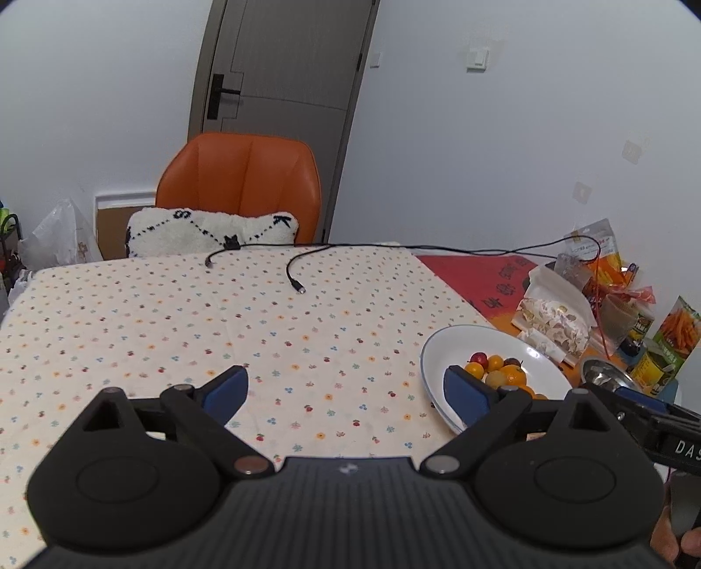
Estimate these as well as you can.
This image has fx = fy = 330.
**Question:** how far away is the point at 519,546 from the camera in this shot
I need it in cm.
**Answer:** 3.5 cm.

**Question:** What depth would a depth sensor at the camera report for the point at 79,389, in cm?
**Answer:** 22.5 cm.

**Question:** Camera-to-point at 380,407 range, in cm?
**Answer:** 30.8 cm.

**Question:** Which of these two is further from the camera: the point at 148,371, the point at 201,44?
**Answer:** The point at 201,44.

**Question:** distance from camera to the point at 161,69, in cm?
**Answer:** 108.0 cm.

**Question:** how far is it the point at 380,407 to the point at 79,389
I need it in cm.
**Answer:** 30.4 cm.

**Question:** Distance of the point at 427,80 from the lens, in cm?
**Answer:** 115.6 cm.

